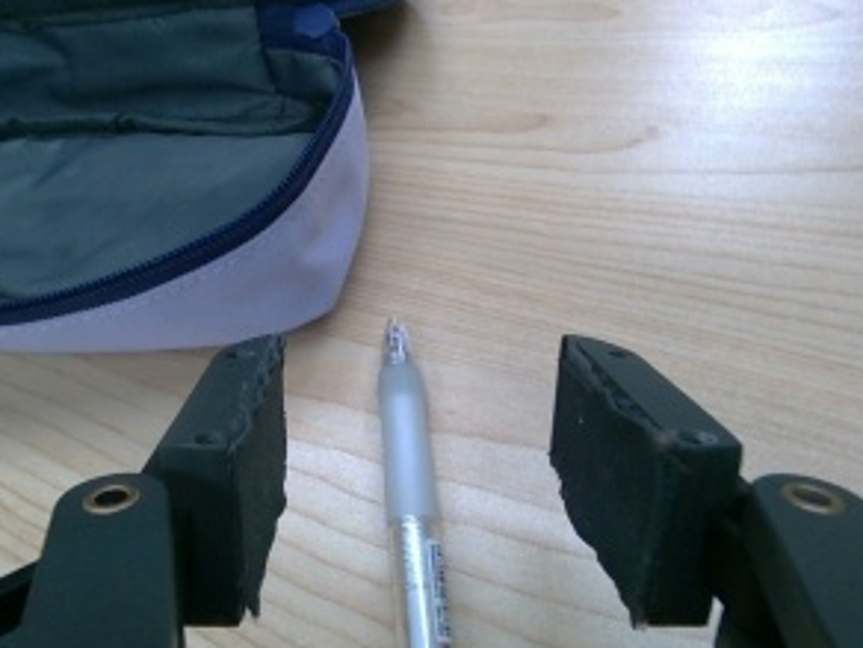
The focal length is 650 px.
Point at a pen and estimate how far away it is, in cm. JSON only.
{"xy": [424, 634], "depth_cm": 13.1}
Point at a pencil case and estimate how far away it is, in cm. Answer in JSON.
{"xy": [66, 179], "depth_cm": 22.6}
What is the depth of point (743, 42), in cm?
20.7
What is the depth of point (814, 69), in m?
0.195
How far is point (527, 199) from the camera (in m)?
0.191
